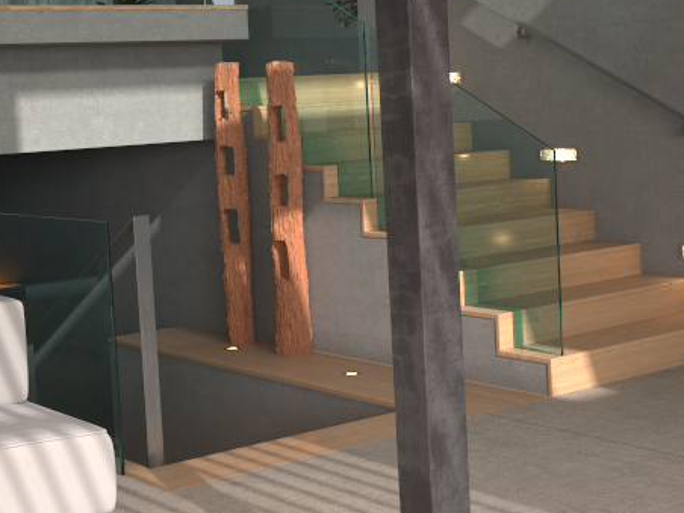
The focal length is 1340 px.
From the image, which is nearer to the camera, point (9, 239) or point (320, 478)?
point (320, 478)

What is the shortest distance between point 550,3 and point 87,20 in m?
2.66

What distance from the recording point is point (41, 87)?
7230 mm

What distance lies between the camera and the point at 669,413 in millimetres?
5707

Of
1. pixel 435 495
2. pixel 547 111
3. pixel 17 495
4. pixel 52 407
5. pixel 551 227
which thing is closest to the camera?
pixel 435 495

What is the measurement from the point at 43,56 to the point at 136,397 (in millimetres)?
2167

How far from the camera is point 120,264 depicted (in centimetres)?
923

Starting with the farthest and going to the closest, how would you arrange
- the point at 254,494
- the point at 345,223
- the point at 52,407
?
the point at 345,223 > the point at 52,407 > the point at 254,494

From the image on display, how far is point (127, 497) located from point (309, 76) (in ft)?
10.7

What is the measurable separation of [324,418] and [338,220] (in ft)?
3.86

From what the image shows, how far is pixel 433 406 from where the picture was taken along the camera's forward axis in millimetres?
3217

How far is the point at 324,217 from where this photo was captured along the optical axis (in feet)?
24.0

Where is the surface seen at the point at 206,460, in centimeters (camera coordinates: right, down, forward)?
(-54, 80, 529)

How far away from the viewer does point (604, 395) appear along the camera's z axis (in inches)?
240

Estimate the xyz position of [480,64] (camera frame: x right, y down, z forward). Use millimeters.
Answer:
(850, -1185, 8239)

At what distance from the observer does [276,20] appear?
7.62 m

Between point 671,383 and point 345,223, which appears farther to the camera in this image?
point 345,223

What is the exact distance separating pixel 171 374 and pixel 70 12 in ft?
7.07

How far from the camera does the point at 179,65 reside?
776 centimetres

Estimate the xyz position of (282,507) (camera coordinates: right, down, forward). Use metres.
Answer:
(-0.21, 0.86, 4.64)

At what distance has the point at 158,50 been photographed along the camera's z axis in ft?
25.2

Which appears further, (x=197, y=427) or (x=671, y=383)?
(x=197, y=427)

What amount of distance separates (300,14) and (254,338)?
6.39 ft
